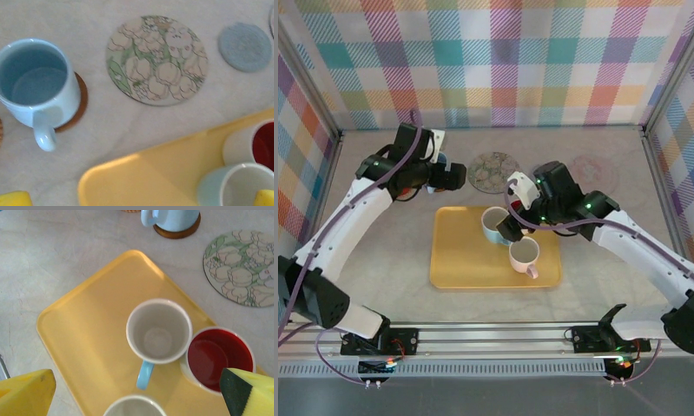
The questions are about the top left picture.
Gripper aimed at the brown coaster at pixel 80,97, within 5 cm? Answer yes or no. No.
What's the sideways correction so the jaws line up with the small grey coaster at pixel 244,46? Right: 20.0 cm.
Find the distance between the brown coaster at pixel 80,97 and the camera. ~33.9 cm.
